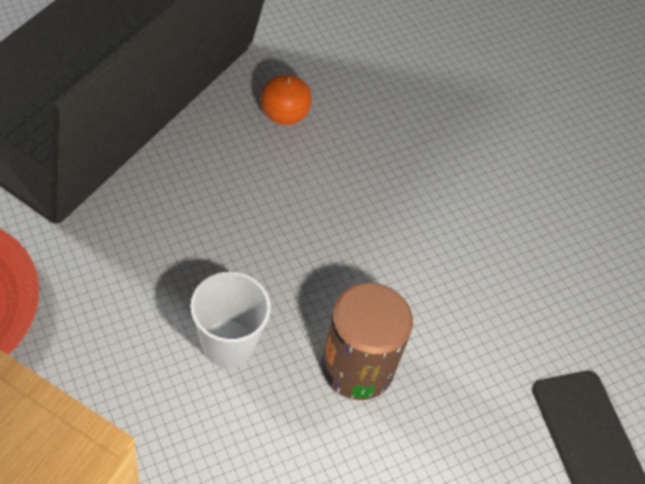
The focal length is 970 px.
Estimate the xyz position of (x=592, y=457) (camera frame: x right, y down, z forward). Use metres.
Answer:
(0.255, 0.204, 0.961)

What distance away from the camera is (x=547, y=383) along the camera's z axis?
99.8 cm

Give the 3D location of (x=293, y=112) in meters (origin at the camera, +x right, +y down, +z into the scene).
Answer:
(-0.034, -0.151, 1.118)

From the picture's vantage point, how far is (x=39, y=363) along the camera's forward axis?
952 millimetres

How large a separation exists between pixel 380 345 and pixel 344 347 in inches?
1.36

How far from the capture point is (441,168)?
1145 mm

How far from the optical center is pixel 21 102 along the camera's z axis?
43.90 inches

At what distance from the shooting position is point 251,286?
0.948 meters

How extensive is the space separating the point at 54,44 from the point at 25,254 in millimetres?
318

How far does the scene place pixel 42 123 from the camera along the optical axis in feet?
3.610

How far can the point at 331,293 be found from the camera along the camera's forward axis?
1036 mm

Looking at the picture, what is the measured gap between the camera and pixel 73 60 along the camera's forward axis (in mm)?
1160

